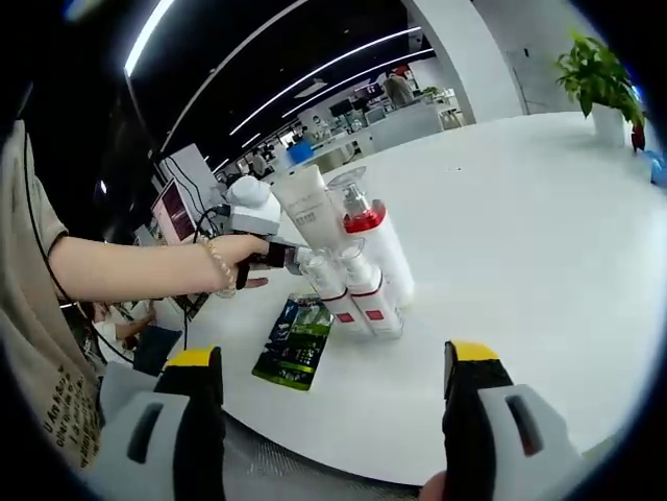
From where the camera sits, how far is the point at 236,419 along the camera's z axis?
0.20m

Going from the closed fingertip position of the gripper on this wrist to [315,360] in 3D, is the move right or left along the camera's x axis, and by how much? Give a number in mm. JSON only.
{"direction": "left", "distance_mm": 32}

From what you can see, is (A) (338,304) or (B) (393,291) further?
(B) (393,291)

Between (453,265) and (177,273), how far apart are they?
0.32 metres

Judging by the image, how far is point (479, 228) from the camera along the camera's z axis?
277mm

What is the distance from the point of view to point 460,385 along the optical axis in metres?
0.06

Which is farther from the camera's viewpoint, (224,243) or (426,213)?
(426,213)

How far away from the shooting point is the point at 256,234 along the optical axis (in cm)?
26.8

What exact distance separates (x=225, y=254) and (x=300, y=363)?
0.522ft

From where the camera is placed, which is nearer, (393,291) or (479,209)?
(393,291)

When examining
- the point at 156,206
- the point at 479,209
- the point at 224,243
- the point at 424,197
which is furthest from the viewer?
the point at 156,206

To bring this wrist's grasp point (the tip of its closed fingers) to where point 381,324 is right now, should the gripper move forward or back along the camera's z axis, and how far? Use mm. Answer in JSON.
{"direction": "forward", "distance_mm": 74}

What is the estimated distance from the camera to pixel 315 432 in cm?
16.2

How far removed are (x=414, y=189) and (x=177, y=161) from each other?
445.4cm

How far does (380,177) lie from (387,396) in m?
0.64

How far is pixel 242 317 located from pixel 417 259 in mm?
345

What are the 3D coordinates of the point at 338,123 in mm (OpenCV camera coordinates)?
(139, -2857, 4420)

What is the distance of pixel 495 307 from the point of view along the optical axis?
0.18 m

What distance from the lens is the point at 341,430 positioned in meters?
0.15

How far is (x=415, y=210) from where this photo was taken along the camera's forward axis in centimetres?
41.2

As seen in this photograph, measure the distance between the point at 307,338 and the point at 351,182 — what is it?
0.20m

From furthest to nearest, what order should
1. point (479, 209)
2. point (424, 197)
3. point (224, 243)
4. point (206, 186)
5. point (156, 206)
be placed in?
point (206, 186) > point (156, 206) > point (424, 197) > point (479, 209) > point (224, 243)

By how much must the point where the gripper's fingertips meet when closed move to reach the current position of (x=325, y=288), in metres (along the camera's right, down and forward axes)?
(-0.017, -0.020, 0.066)

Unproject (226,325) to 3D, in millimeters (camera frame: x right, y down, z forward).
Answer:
(-224, 161, 409)

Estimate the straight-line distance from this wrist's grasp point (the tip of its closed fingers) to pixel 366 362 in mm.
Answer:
109

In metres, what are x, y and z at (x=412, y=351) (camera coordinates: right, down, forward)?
(0.081, 0.103, 0.195)

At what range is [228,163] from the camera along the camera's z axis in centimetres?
462.1
